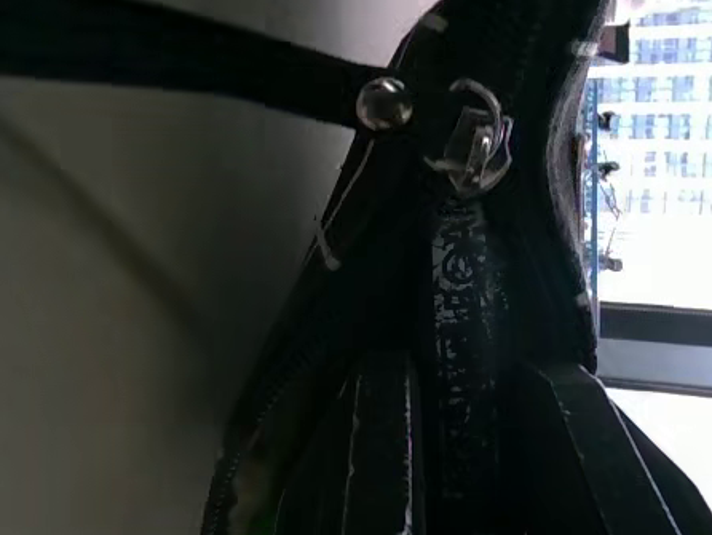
Query: What's the z-distance of the surface at <503, 75> from the camera? Measure in centimetres. Round it.
Result: 9cm from the camera.
Query: What's the z-distance of the surface at <521, 202> from the camera? Measure in centimetres. Round it.
Result: 9cm from the camera.
Query: What's the z-distance of the surface at <358, 144> from the camera? Measure in centimetres. Round it.
Result: 10cm from the camera.
Query: What's the z-distance of the surface at <374, 227> from the camera? Measure in centimetres. Round it.
Result: 9cm from the camera.
Query: What's the z-distance of the surface at <653, 447> from the camera? Measure in centimetres. Round it.
Result: 7cm from the camera.
